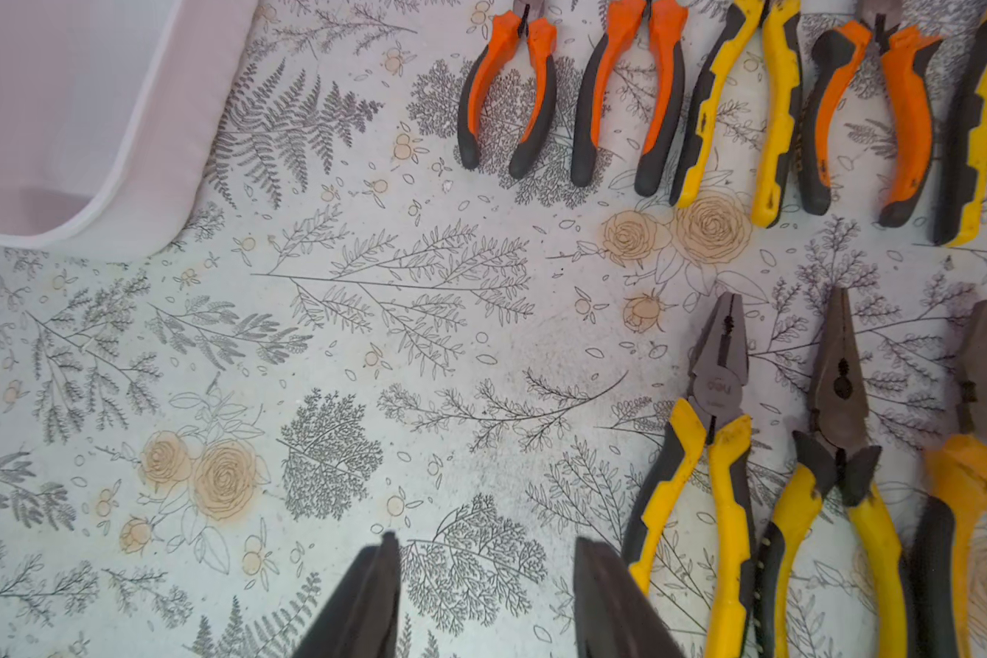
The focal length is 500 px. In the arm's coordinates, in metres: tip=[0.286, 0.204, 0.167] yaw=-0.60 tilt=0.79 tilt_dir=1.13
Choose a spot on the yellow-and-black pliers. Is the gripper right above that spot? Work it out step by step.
Yellow-and-black pliers: pixel (709, 425)
Where the gripper would land: (530, 514)
Error right in the image ≈ 0.082 m
Error up in the image ≈ 0.038 m
Image right, in the arm's axes = (cos(yaw), sin(yaw)) = (cos(-0.60), sin(-0.60)) = (0.825, -0.565)
Image up, in the arm's axes = (-sin(yaw), cos(yaw)) = (0.565, 0.825)
Move = error right · image right + error up · image up = 0.082 · (0.825, -0.565) + 0.038 · (0.565, 0.825) = (0.089, -0.015) m
Target = tip + move = (0.286, 0.204) + (0.089, -0.015) = (0.375, 0.189) m
Length of the move = √(0.089² + (-0.015)²) = 0.090 m
Lined up (within 0.02 m)? 0.090 ≥ 0.02, so no
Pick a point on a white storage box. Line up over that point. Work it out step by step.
White storage box: pixel (60, 121)
Where the gripper would land: (530, 514)
Error right in the image ≈ -0.330 m
Error up in the image ≈ 0.236 m
Image right, in the arm's axes = (cos(yaw), sin(yaw)) = (cos(-0.60), sin(-0.60)) = (0.825, -0.565)
Image up, in the arm's axes = (-sin(yaw), cos(yaw)) = (0.565, 0.825)
Move = error right · image right + error up · image up = -0.330 · (0.825, -0.565) + 0.236 · (0.565, 0.825) = (-0.139, 0.381) m
Target = tip + move = (0.286, 0.204) + (-0.139, 0.381) = (0.147, 0.585) m
Length of the move = √((-0.139)² + 0.381²) = 0.406 m
Lined up before the move (within 0.02 m)? 0.406 ≥ 0.02, so no
